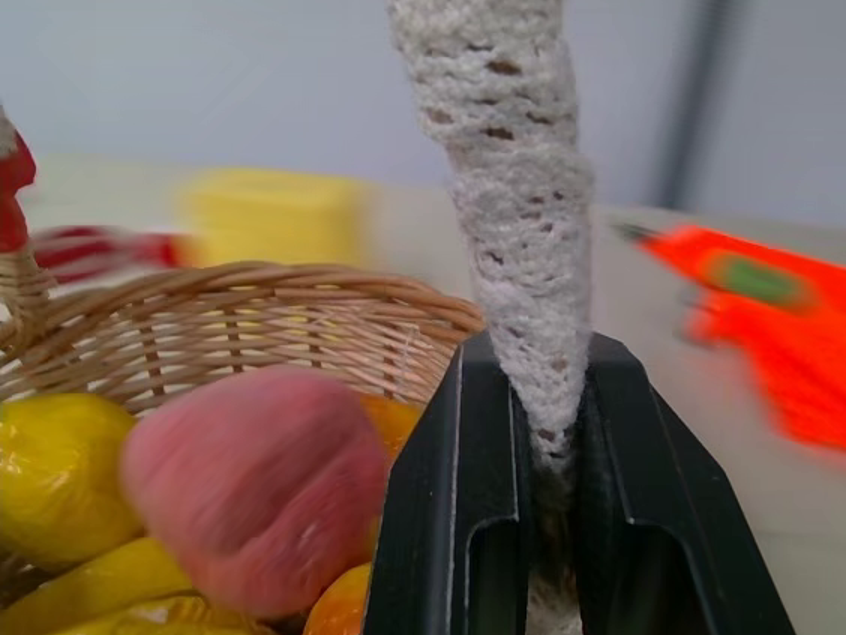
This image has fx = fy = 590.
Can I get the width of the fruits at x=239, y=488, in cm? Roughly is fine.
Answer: Close to 6 cm.
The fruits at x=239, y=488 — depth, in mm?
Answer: Its depth is about 147 mm.
